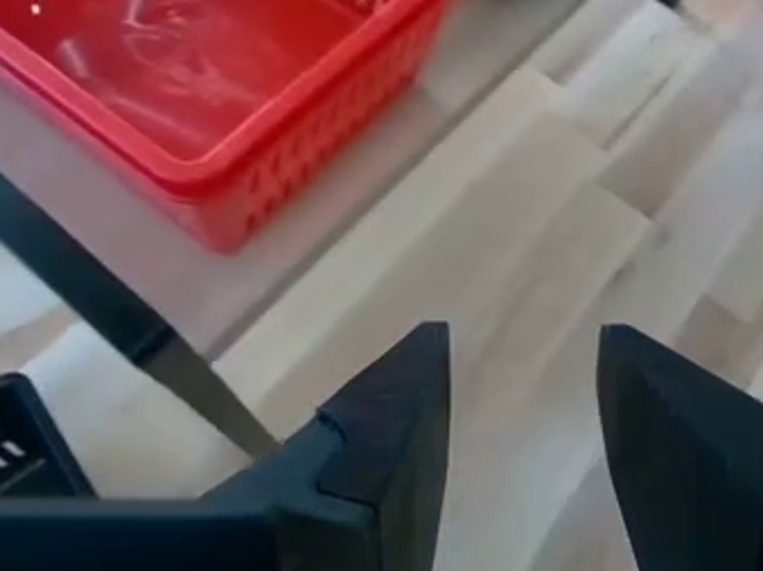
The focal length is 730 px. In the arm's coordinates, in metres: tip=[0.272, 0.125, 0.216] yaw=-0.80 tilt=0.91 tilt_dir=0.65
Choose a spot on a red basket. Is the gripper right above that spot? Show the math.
Red basket: pixel (116, 1)
Going straight down, the gripper lands at: (410, 563)
Offset right in the image ~ -0.115 m
Offset up in the image ~ 0.147 m
Image right, in the arm's axes = (cos(yaw), sin(yaw)) = (cos(-0.80), sin(-0.80)) = (0.697, -0.717)
Image up, in the arm's axes = (-sin(yaw), cos(yaw)) = (0.717, 0.697)
Move = offset right * image right + offset up * image up = -0.115 * (0.697, -0.717) + 0.147 * (0.717, 0.697) = (0.025, 0.185) m
Goal = tip + move = (0.272, 0.125) + (0.025, 0.185) = (0.297, 0.310) m
Length of the move = sqrt(0.025**2 + 0.185**2) = 0.187 m
Lined up (within 0.02 m)? 0.187 >= 0.02, so no
